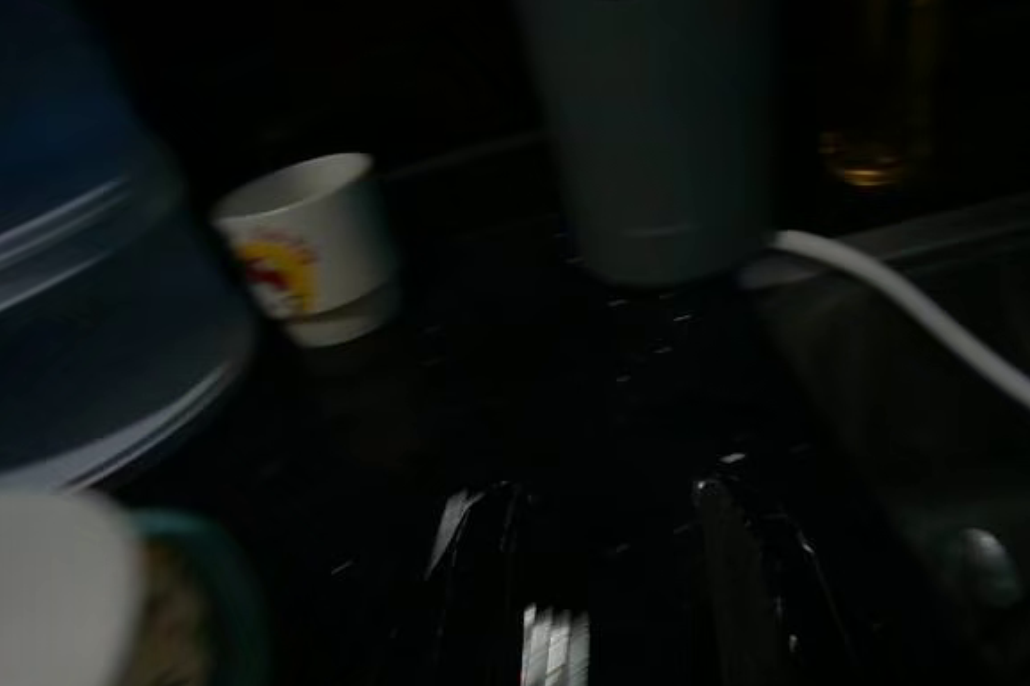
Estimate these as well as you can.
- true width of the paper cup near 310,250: 0.075 m
